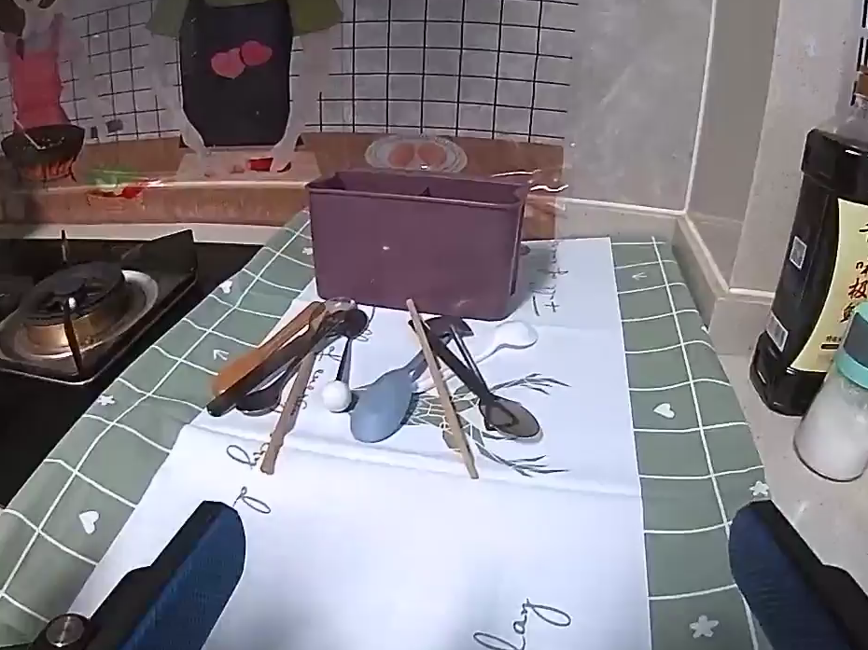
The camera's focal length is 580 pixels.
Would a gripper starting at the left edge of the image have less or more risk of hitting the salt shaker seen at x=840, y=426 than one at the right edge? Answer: less
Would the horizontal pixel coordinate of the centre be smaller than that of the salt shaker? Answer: yes
